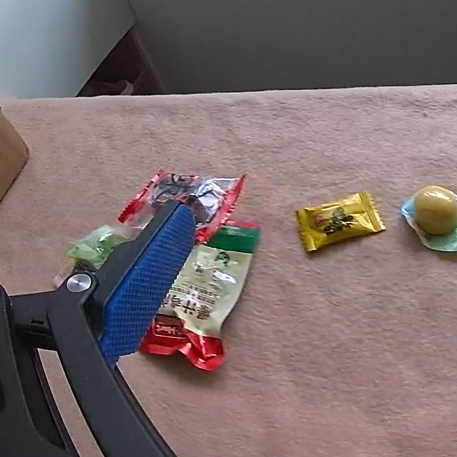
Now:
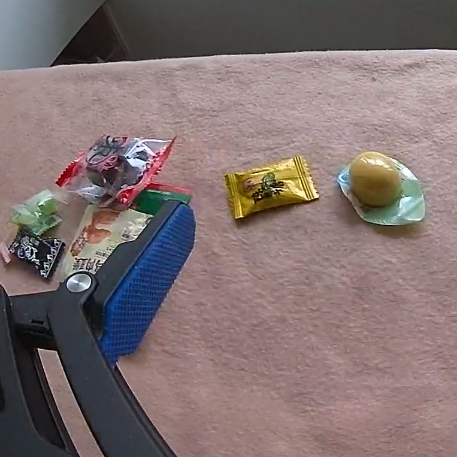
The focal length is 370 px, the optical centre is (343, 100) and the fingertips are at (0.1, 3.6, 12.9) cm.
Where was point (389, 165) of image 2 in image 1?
[449, 197]
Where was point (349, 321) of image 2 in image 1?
[420, 338]
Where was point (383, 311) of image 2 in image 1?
[449, 327]
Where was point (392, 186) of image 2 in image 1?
[452, 216]
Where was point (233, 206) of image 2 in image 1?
[305, 240]
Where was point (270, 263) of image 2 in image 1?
[344, 291]
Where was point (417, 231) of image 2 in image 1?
out of view
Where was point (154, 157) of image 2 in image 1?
[225, 195]
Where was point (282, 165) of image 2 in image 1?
[349, 199]
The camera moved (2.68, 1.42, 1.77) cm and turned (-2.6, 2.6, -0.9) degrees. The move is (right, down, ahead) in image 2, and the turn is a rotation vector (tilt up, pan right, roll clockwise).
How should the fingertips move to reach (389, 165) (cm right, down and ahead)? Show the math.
Match in image 1: (449, 197)
Lens distortion: too large to triangulate
Depth ~ 18.5 cm
Right of the camera = (x - centre x) * depth / focal length = (389 - 343) * 18.5 / 370 = 2.3 cm
Down from the camera = (y - centre y) * depth / focal length = (165 - 100) * 18.5 / 370 = 3.2 cm
From the fingertips = (right, down, depth) - fingertips = (2.3, 3.2, 18.5) - (0.1, 3.6, 12.9) = (2.2, -0.4, 5.6) cm
Would the fingertips close on that exact spot? no
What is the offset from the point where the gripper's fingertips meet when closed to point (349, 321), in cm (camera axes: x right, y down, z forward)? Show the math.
Match in image 1: (420, 338)
Lens distortion: too large to triangulate
Depth ~ 14.5 cm
Right of the camera ~ 0.3 cm
Down from the camera ~ 9.9 cm
From the fingertips = (right, down, depth) - fingertips = (0.3, 9.9, 14.5) - (0.1, 3.6, 12.9) = (0.2, 6.3, 1.6) cm
Would the fingertips close on that exact spot? no
